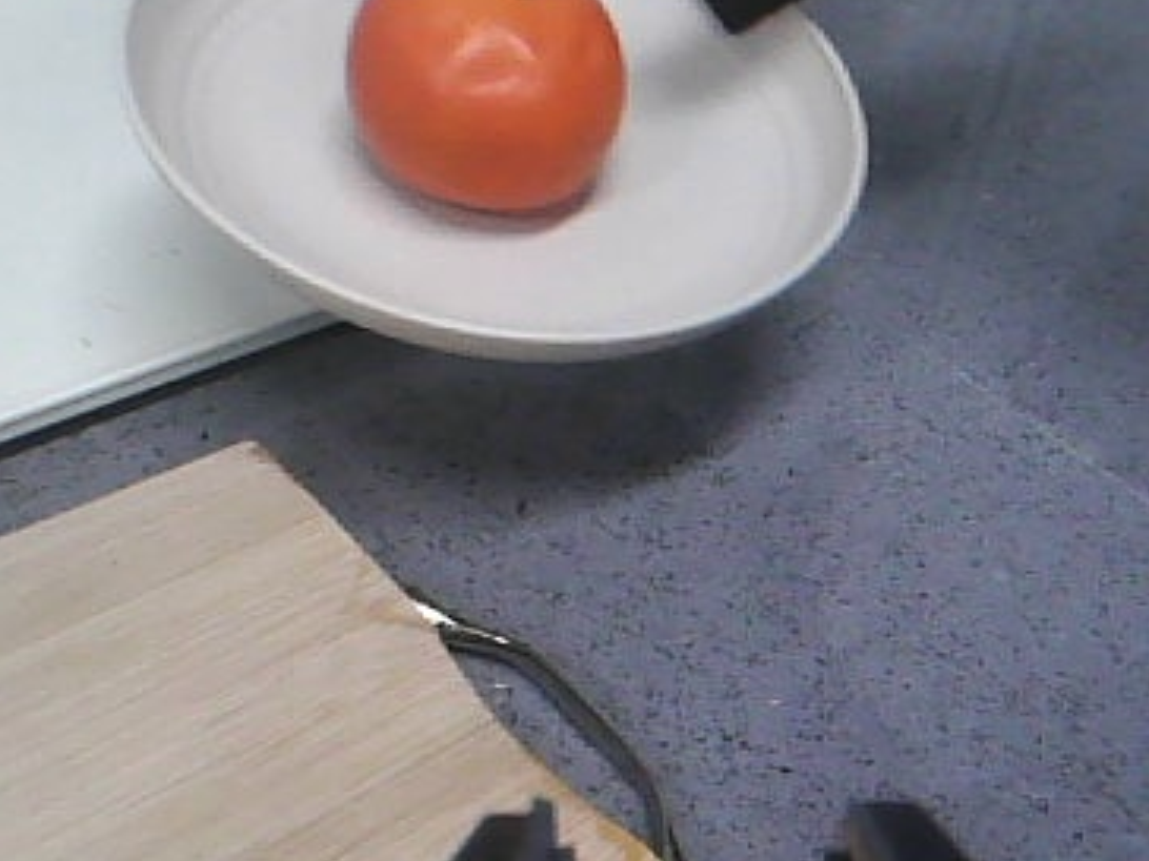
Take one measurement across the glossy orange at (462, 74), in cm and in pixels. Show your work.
Real span ≈ 7.1 cm
Edge pixels: (348, 74), (623, 74)
Span in the image = 623 − 348 = 275 px
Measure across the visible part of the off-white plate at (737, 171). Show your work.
Real span ≈ 19.1 cm
Edge pixels: (133, 14), (853, 206)
Span in the image = √((853 − 133)² + (206 − 14)²) = 745 px
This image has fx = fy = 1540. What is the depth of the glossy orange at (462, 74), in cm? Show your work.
Distance from the camera = focal length × real span ÷ span in the image = 1540 × 7.1 ÷ 275 = 39.8 cm
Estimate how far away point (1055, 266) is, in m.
0.56
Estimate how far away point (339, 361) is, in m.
0.46
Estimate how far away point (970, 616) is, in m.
0.43
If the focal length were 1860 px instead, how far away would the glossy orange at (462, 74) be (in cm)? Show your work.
Distance from the camera = focal length × real span ÷ span in the image = 1860 × 7.1 ÷ 275 = 48.0 cm
